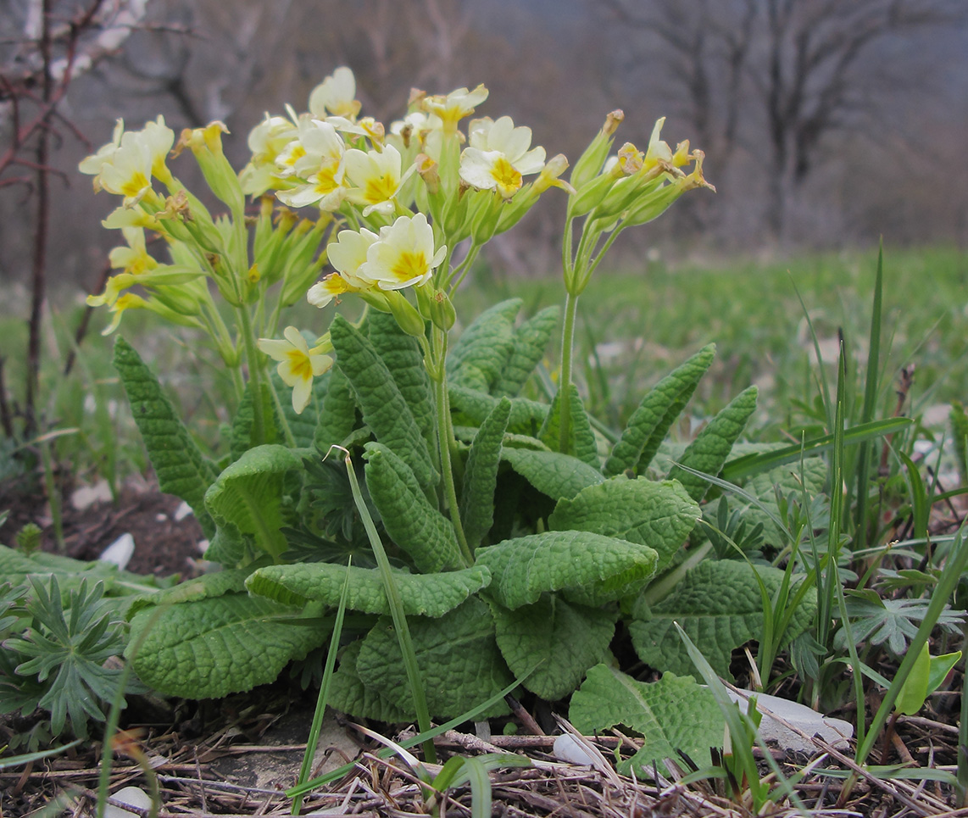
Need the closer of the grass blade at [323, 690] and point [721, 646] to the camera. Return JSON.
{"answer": "grass blade at [323, 690]"}
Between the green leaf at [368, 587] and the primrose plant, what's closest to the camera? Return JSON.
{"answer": "green leaf"}
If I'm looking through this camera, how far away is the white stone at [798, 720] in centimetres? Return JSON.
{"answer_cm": 29.3}
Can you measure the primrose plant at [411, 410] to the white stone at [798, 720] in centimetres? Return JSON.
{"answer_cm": 13.1}
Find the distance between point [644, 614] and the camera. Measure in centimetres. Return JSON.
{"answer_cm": 32.5}
